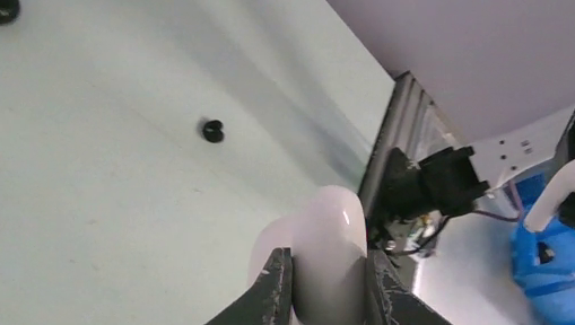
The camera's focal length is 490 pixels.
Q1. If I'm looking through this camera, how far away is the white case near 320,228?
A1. Roughly 137 mm from the viewpoint.

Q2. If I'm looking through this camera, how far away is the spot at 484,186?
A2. Roughly 580 mm from the viewpoint.

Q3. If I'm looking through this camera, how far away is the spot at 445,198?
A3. Roughly 605 mm from the viewpoint.

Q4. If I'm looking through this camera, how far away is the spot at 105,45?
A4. Roughly 494 mm from the viewpoint.

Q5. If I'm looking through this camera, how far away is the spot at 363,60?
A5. Roughly 824 mm from the viewpoint.

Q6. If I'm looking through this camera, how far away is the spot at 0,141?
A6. Roughly 396 mm from the viewpoint.

